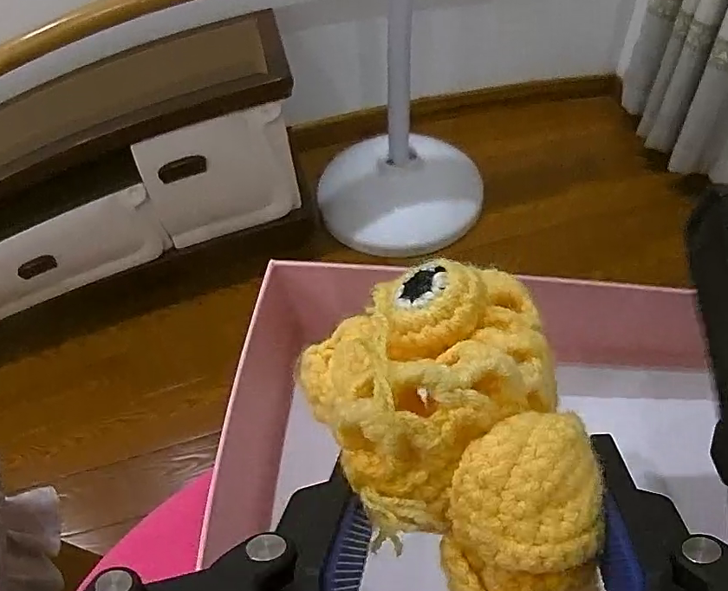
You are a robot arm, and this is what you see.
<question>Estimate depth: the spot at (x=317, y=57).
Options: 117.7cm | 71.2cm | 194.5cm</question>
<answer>117.7cm</answer>
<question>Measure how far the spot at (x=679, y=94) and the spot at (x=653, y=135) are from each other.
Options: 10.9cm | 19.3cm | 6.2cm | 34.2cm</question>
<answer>19.3cm</answer>
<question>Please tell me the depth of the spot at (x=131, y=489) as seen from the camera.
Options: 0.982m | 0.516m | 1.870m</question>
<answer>0.982m</answer>
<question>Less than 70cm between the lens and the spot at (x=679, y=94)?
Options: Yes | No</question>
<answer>No</answer>
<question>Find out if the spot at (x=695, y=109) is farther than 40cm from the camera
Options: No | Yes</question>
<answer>Yes</answer>
